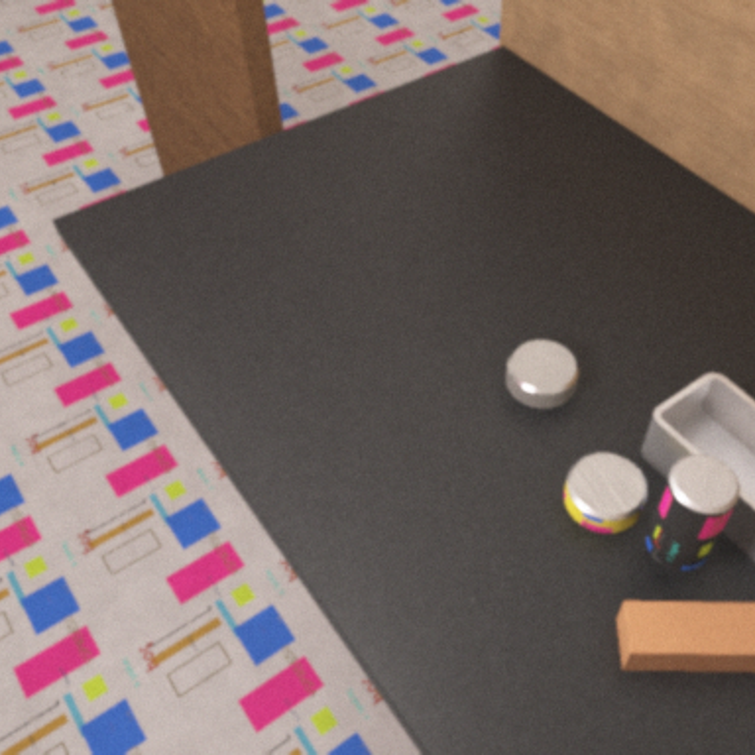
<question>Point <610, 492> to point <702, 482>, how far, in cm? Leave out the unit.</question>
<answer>11.8</answer>
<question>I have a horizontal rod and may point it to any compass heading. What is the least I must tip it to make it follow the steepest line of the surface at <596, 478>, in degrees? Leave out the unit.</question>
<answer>0</answer>
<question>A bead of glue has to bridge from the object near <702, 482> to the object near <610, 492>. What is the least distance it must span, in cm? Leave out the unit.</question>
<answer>1.4</answer>
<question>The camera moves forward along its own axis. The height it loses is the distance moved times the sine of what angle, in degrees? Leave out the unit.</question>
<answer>50</answer>
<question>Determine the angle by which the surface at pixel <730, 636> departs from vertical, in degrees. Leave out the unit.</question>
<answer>90</answer>
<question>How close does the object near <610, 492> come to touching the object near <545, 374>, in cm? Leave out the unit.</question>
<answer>9.0</answer>
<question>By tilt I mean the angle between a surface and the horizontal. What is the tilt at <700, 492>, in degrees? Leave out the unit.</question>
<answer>1</answer>
